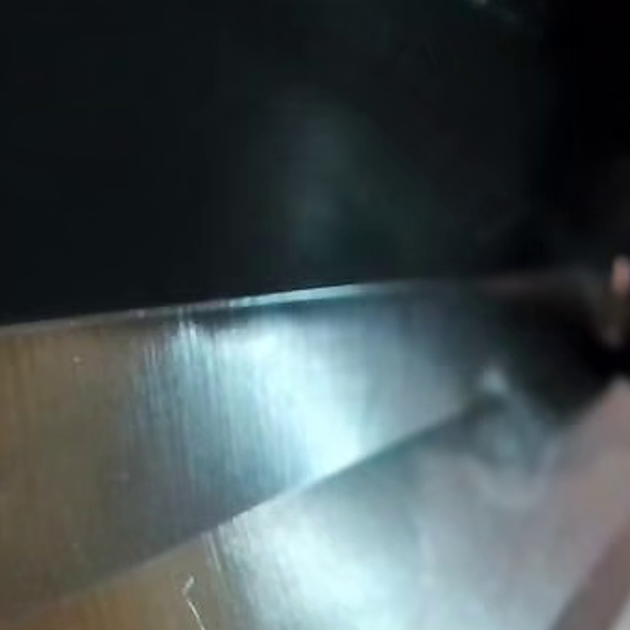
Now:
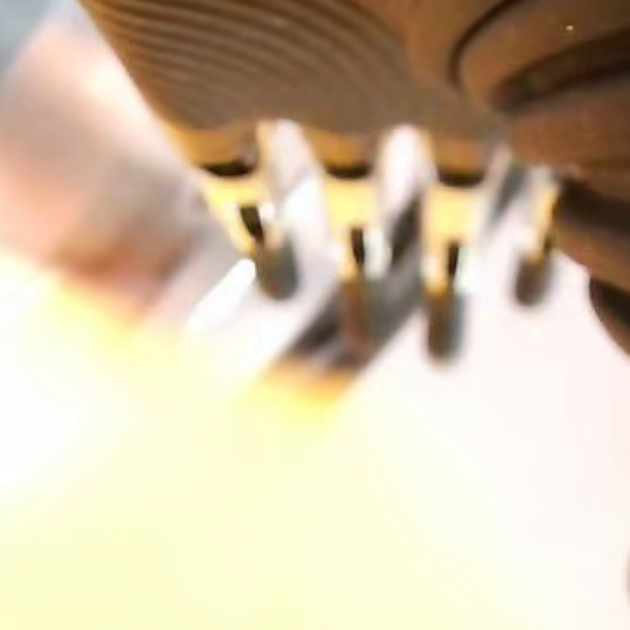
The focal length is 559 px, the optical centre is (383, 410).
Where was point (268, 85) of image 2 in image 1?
moved
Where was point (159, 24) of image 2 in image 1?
moved
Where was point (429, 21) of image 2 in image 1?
moved
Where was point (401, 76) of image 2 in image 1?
moved
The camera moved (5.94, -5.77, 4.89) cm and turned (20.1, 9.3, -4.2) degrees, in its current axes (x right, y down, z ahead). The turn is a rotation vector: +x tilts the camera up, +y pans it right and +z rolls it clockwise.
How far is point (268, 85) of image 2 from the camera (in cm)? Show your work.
In image 1: it moved, so can't triangulate
Depth by eye ≈ 8.7 cm
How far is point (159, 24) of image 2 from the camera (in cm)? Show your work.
In image 1: it moved, so can't triangulate
Depth by eye ≈ 7.9 cm
